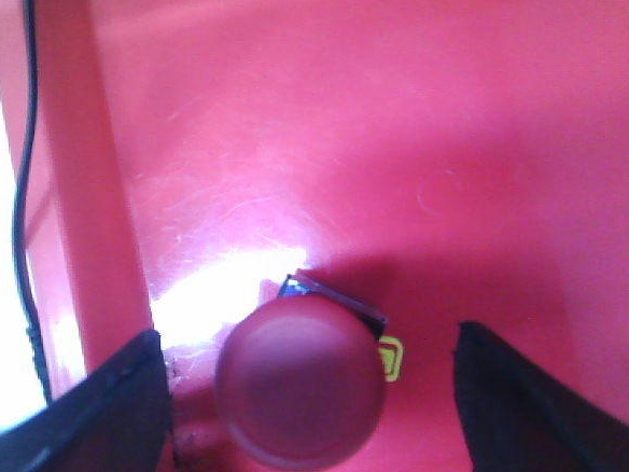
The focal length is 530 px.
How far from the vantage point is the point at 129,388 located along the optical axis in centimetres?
9.2

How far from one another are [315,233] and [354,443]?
0.297ft

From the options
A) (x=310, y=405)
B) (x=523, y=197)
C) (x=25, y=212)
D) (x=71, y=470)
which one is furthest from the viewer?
(x=523, y=197)

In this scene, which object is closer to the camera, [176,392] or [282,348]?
[282,348]

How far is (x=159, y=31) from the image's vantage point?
19.5 centimetres

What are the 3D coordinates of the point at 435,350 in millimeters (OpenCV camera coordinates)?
(42, 40, 188)

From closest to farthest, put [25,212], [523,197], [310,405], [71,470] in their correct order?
1. [71,470]
2. [310,405]
3. [25,212]
4. [523,197]

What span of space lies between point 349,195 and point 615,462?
5.24 inches

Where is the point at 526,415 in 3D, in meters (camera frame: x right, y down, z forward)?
(0.033, 0.028, 0.085)

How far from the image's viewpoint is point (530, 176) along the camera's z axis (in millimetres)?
187

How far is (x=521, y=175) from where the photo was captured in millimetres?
188

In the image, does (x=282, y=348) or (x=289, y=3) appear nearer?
(x=282, y=348)

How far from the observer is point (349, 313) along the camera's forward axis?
0.383 ft

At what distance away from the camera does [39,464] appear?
0.067 meters

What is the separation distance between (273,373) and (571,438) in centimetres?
5.9

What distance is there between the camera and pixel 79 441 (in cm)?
7.4

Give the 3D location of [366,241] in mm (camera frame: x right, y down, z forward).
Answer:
(19, 2, 190)

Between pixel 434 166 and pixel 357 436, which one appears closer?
pixel 357 436

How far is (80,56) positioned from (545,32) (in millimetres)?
164

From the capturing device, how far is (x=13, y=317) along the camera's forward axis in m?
0.202

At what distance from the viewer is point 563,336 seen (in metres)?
0.186

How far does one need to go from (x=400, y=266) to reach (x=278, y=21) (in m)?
0.100

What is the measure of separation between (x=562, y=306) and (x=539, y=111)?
0.068m
